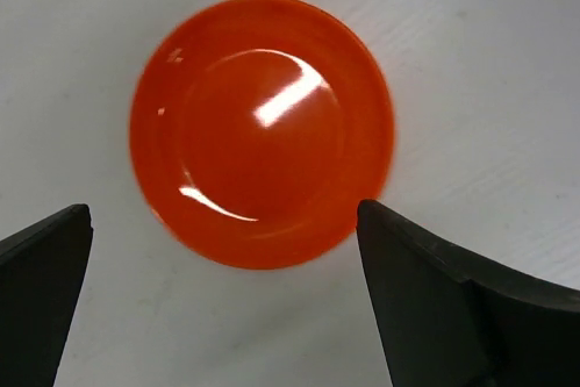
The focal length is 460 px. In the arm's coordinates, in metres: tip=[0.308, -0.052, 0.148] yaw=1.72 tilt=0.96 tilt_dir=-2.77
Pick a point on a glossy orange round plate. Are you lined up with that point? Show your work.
Glossy orange round plate: pixel (262, 130)
Going straight down, the gripper lands at: (291, 195)
Offset right in the image ≈ -0.017 m
Offset up in the image ≈ 0.037 m
Image right, in the arm's axes = (cos(yaw), sin(yaw)) = (cos(1.72), sin(1.72)) = (-0.149, 0.989)
Image up, in the arm's axes = (-sin(yaw), cos(yaw)) = (-0.989, -0.149)
Move = offset right * image right + offset up * image up = -0.017 * (-0.149, 0.989) + 0.037 * (-0.989, -0.149) = (-0.034, -0.022) m
Goal = tip + move = (0.308, -0.052) + (-0.034, -0.022) = (0.274, -0.074) m
Length of the move = sqrt((-0.034)^2 + (-0.022)^2) = 0.040 m
Lined up (within 0.02 m)? 0.040 >= 0.02, so no
